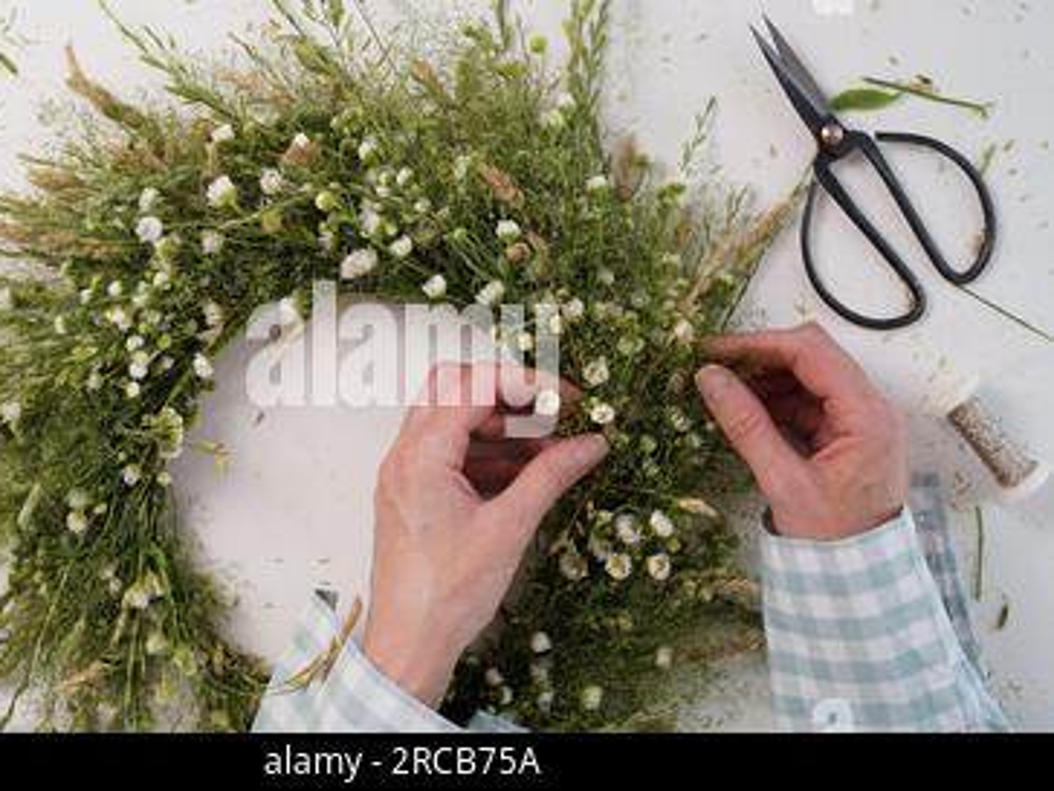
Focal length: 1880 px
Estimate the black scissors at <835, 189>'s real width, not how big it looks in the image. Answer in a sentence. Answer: The black scissors at <835, 189> is approximately 0.088 meters in width.
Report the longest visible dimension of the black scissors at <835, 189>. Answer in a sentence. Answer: Along its longest axis, the black scissors at <835, 189> measures 0.170 meters.
